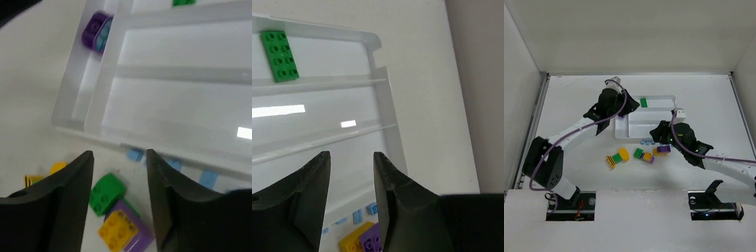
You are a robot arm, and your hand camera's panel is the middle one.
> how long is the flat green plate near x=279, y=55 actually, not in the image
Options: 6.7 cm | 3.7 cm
6.7 cm
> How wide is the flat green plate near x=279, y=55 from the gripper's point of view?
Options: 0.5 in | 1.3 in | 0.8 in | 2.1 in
1.3 in
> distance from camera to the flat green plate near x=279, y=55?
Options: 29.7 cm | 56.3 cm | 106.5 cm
29.7 cm
